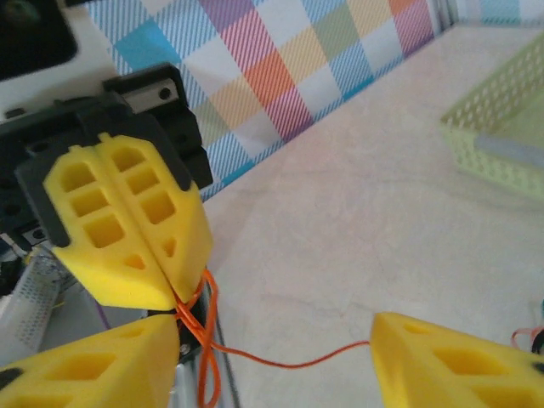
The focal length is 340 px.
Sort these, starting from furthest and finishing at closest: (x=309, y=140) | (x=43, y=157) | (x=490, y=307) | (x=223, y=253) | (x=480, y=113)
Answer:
(x=309, y=140), (x=223, y=253), (x=480, y=113), (x=490, y=307), (x=43, y=157)

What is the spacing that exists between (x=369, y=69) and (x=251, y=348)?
2.183 feet

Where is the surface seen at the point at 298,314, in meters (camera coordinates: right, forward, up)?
(0.038, 0.414, -0.136)

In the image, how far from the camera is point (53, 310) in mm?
731

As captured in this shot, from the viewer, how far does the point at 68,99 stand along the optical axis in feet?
0.454

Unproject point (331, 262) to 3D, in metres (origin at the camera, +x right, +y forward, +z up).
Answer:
(0.085, 0.444, -0.076)

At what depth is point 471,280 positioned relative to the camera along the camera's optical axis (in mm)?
336

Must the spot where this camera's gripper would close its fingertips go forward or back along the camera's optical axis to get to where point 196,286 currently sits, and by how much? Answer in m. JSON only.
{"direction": "forward", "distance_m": 0.025}

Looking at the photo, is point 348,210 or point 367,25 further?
point 367,25

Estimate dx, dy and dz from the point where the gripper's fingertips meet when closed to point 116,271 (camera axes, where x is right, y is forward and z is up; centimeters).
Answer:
(-4.9, 1.1, 1.4)

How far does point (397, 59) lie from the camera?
2.578 ft

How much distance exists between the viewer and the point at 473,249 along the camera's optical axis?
35.8cm

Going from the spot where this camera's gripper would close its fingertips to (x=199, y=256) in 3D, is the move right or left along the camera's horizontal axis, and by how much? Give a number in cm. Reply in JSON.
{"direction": "left", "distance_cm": 2.6}

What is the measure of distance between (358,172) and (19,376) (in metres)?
0.527

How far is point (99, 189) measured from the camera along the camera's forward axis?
0.114 meters

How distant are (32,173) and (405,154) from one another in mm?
502

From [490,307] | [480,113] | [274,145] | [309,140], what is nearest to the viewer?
[490,307]

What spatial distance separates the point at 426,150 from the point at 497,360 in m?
0.485

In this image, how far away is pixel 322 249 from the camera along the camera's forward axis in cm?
46.8

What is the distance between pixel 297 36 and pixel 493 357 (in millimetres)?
732

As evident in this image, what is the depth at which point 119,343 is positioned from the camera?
0.074 metres

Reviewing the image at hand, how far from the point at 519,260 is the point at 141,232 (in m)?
0.364

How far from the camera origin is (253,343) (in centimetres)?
41.8

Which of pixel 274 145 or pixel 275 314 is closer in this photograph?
pixel 275 314

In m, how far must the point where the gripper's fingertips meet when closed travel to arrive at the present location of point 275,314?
0.356

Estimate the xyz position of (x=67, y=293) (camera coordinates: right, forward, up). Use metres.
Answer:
(-0.461, 0.761, -0.203)

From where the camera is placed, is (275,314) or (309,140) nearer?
(275,314)
